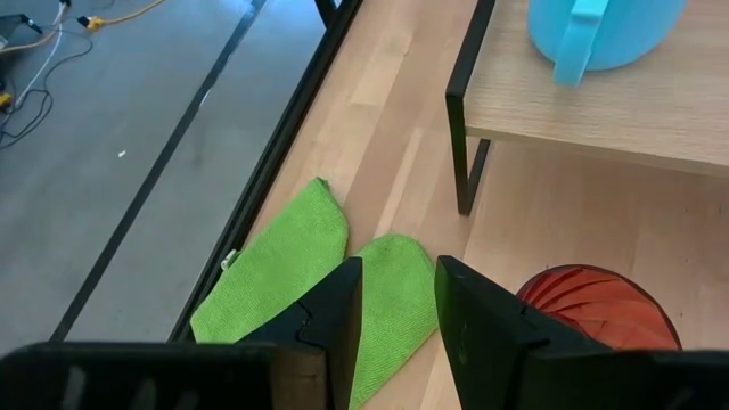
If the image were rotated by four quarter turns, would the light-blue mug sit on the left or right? right
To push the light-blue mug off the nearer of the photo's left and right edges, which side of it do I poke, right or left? left
